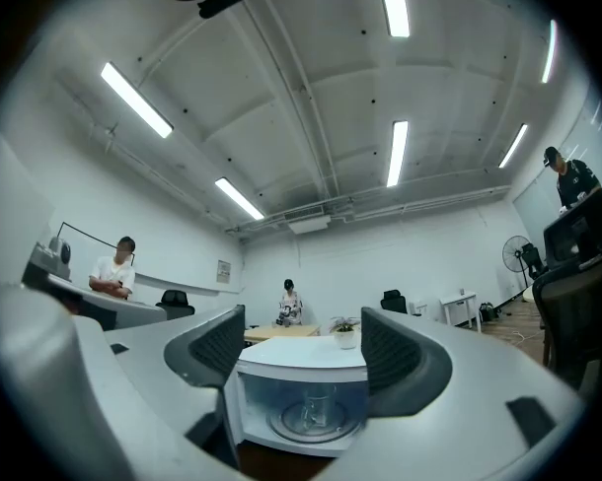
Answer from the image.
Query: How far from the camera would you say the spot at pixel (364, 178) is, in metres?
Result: Looks like 3.205 m.
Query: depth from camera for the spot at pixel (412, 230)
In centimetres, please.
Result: Roughly 304.1 cm from the viewpoint.
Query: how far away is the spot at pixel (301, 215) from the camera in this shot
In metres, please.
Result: It's about 3.291 m away.
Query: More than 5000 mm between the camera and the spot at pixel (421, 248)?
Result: no
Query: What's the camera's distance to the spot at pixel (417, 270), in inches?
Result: It's roughly 106.7 in from the lens.
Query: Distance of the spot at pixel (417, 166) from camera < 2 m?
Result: no
